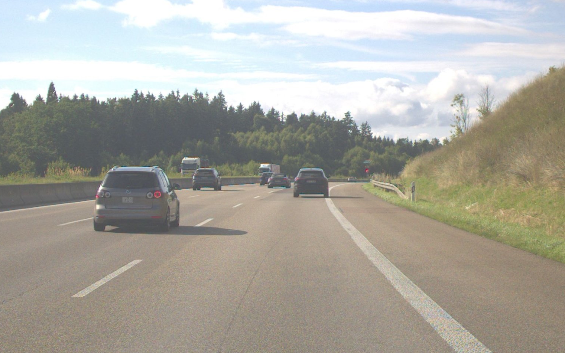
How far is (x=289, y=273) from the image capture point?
1832 cm

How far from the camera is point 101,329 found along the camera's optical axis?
11.8 m

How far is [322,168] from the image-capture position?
68.9 metres

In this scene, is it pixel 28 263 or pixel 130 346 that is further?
pixel 28 263

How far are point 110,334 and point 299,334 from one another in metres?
1.72

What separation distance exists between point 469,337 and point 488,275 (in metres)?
6.76

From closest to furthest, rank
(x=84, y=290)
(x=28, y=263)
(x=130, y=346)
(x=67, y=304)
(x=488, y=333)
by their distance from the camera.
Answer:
(x=130, y=346), (x=488, y=333), (x=67, y=304), (x=84, y=290), (x=28, y=263)

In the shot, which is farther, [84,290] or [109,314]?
[84,290]

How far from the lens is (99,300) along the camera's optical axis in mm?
14527

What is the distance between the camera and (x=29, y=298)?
585 inches

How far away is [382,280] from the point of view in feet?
57.0

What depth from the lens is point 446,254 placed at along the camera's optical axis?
894 inches

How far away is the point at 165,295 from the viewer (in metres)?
15.0

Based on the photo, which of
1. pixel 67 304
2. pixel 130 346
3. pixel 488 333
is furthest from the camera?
pixel 67 304

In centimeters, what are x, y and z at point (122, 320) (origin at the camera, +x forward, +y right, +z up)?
(1268, -160, -142)

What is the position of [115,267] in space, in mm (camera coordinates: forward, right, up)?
(18968, -2489, -1352)

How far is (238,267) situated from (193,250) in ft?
13.7

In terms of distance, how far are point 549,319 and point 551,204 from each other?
25.9m

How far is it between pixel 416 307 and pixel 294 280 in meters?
3.67

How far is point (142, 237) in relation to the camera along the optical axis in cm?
2724

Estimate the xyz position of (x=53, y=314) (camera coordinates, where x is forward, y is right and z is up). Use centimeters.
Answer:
(1311, -235, -142)

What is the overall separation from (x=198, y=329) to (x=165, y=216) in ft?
53.6

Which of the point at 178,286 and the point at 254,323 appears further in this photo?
the point at 178,286
